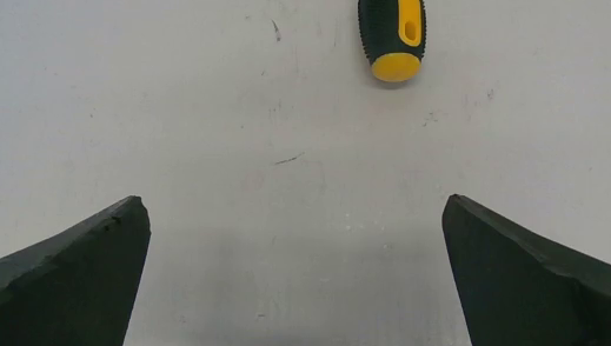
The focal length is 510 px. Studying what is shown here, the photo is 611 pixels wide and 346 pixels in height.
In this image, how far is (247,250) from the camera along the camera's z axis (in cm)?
21.3

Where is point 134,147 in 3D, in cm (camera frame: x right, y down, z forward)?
(-7.8, -1.2, 23.1)

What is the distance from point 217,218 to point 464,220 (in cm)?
11.6

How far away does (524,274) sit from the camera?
3.90 inches

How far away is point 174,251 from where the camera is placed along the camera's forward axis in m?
0.215

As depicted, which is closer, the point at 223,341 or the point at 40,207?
the point at 223,341

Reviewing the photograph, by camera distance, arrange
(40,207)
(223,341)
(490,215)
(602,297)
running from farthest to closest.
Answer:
(40,207) → (223,341) → (490,215) → (602,297)

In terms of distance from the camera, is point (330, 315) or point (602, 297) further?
point (330, 315)

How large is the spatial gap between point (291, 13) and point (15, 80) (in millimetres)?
141

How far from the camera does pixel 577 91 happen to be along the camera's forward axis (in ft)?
0.747

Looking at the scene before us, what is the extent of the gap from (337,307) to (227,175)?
0.073m

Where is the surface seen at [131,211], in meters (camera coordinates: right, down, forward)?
(-0.046, 0.010, 0.134)

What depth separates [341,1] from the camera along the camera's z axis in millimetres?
251

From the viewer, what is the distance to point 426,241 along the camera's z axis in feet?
0.688

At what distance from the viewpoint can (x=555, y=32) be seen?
238 mm

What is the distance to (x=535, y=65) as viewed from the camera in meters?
0.233

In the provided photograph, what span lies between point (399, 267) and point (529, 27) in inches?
5.21

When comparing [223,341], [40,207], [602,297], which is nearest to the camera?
[602,297]

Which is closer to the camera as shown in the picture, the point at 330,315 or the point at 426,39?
the point at 330,315

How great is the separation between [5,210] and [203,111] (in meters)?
0.098

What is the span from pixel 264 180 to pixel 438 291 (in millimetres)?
85

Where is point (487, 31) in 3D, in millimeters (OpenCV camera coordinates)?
(88, -68, 241)

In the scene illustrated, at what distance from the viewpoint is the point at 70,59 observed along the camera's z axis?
0.249 meters
